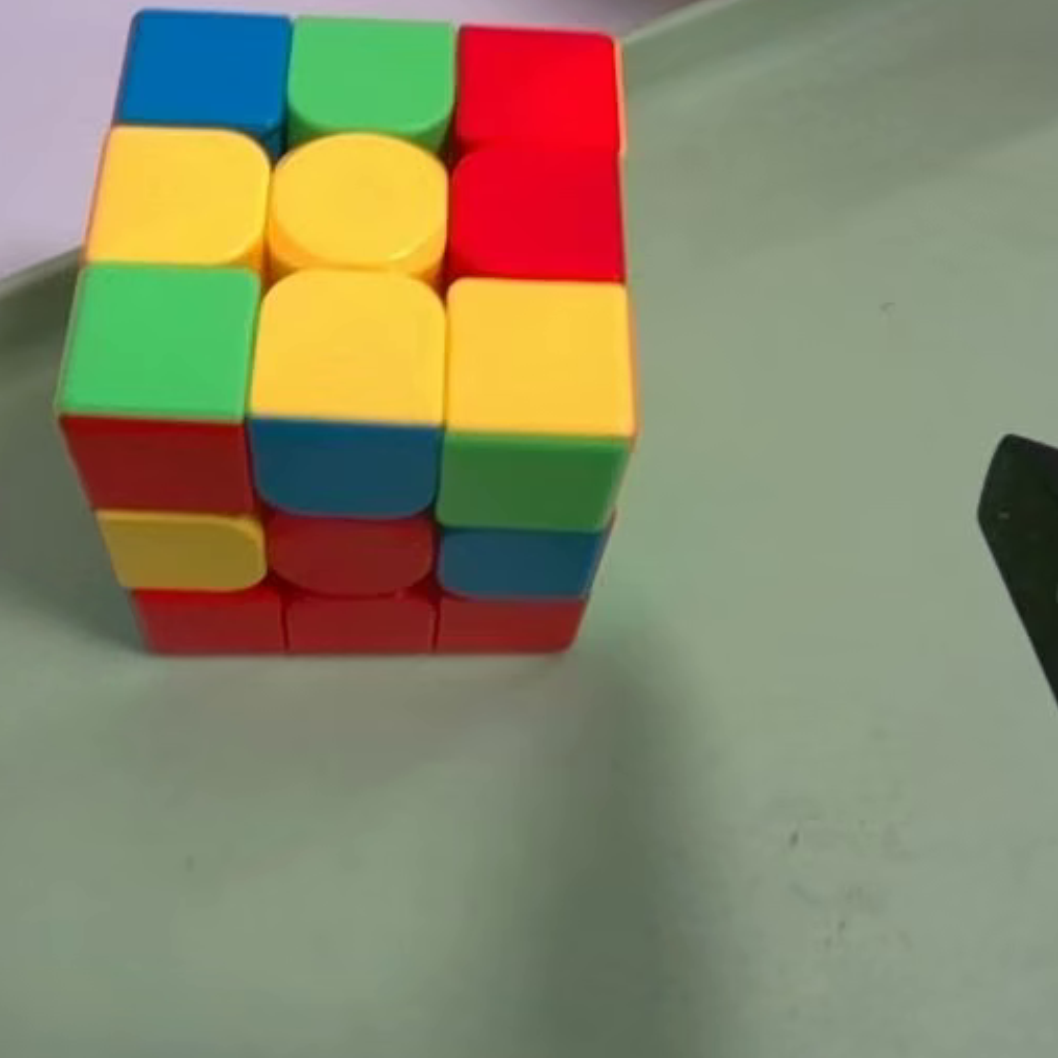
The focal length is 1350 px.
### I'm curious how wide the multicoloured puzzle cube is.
Approximately 55 mm

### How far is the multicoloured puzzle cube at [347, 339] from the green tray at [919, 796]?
Approximately 94 mm

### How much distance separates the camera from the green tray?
Approximately 166 mm

